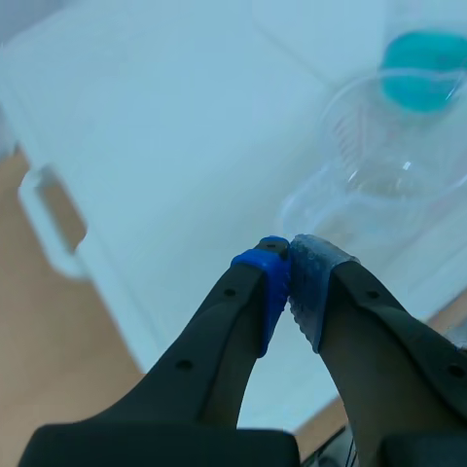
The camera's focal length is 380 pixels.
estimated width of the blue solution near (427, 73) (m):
0.068
